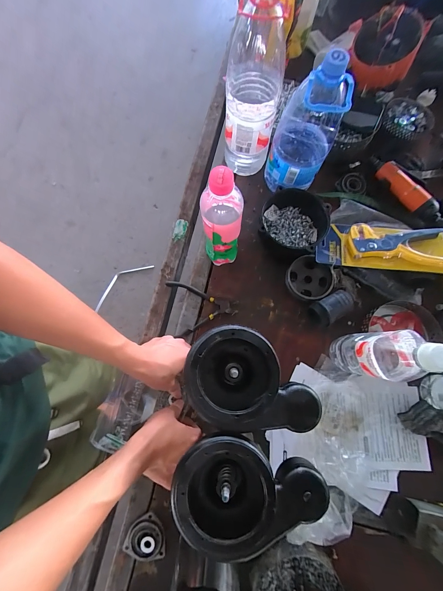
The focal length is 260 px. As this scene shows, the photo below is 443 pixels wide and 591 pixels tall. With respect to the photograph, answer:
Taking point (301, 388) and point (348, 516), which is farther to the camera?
point (348, 516)

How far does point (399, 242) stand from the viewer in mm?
495

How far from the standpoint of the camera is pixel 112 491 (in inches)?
10.92

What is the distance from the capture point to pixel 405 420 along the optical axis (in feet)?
1.489

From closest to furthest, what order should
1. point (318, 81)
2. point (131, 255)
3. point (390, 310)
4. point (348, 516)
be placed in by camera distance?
1. point (318, 81)
2. point (348, 516)
3. point (390, 310)
4. point (131, 255)

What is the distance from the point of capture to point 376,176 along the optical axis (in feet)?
1.914

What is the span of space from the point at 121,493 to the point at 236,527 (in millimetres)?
142

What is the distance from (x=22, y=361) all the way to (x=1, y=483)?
147 millimetres

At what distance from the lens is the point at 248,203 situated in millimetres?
588

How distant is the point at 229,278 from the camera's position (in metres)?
0.540

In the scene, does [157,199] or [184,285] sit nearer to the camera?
[184,285]

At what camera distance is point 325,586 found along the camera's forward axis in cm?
41.8

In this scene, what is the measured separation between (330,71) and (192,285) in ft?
1.312

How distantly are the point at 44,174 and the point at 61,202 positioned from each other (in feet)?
0.613

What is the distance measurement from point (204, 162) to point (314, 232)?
289mm

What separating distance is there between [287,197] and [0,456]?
0.603m

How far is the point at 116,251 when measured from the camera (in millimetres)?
1452

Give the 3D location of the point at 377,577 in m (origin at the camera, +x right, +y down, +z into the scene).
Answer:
(0.253, 0.457, 0.425)

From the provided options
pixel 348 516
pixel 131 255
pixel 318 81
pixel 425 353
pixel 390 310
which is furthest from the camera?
pixel 131 255

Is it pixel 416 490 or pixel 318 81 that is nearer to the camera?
pixel 318 81

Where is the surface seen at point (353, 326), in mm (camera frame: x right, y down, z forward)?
(263, 62, 522)

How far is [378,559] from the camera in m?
0.432

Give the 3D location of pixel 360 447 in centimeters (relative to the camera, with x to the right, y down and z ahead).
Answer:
(24.4, 26.7, 46.1)
